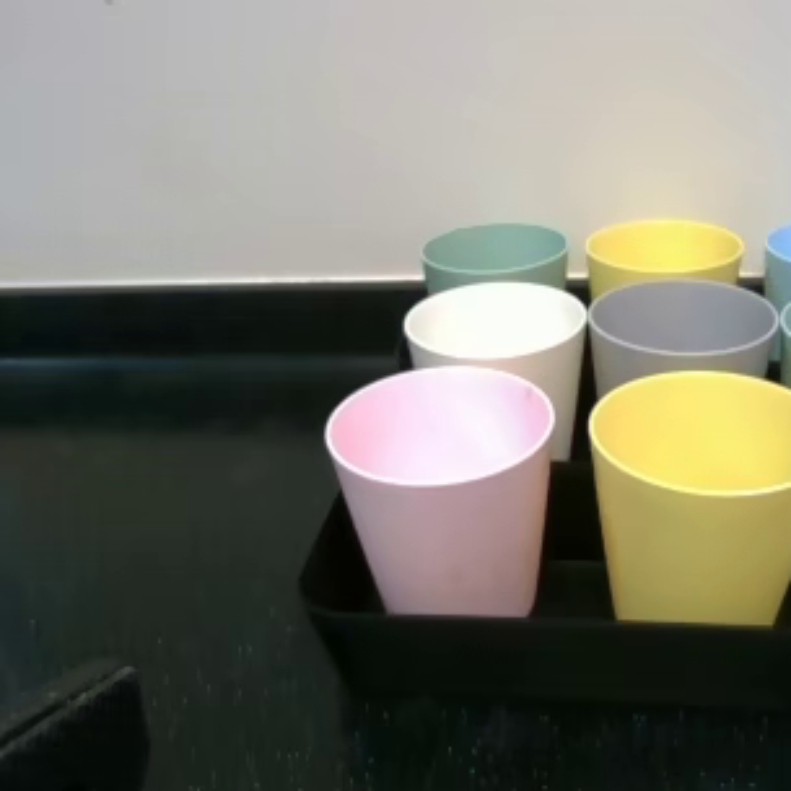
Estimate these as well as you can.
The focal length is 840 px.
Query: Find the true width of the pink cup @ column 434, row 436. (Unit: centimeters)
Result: 6.4
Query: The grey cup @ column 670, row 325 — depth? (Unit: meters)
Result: 0.362
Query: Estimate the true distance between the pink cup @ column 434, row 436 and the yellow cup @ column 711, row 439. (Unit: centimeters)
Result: 9.8
